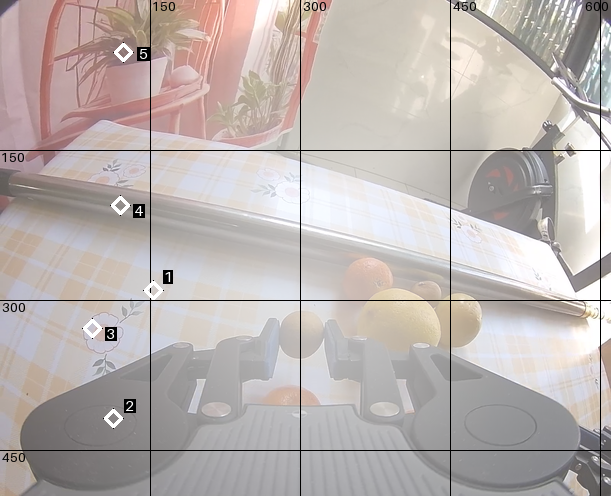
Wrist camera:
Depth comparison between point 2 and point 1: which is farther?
point 1
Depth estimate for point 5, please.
33.6 cm
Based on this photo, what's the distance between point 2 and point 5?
56.7 cm
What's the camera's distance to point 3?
15.5 cm
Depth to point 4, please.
20.8 cm
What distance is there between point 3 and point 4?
10.8 cm
